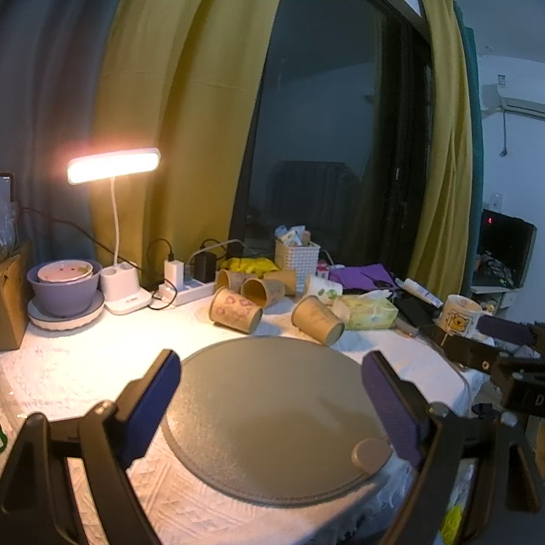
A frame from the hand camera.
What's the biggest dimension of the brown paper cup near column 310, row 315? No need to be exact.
Around 10 centimeters, longest side.
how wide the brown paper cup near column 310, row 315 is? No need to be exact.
It's about 6 centimeters across.
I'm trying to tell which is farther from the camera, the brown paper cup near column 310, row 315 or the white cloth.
The brown paper cup is deeper.
